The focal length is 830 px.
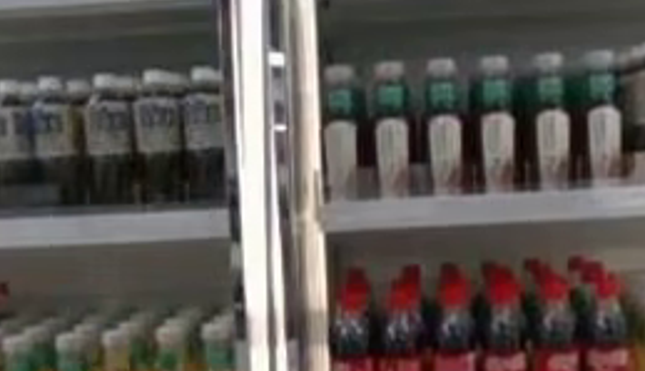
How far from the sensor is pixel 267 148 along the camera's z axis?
105.0 centimetres

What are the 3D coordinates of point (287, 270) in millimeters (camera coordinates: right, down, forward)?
(-46, 117, 1132)

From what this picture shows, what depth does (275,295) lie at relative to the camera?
103.3cm

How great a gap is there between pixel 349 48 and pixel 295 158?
13.33 inches

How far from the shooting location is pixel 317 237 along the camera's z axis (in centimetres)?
117.1

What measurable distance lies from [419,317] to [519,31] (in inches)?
21.21

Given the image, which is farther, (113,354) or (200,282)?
(200,282)

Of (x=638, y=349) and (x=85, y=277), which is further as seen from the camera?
(x=85, y=277)

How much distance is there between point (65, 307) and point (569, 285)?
878 millimetres

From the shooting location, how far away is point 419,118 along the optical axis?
120.0 centimetres

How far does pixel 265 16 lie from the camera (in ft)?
3.51

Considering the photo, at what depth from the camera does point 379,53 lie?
140.9cm

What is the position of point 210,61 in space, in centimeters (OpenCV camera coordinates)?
(-18.6, -20.6, 144.1)

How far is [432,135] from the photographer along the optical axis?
3.826 feet

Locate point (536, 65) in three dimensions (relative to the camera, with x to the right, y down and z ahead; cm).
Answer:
(30.4, -16.7, 117.4)

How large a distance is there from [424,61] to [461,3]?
5.95 inches

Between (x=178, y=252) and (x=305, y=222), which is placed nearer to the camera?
(x=305, y=222)

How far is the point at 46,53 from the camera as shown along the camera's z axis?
4.896 feet

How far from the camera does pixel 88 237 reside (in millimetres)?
1183

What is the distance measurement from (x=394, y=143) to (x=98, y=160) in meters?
0.43

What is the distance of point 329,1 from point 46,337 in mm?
652
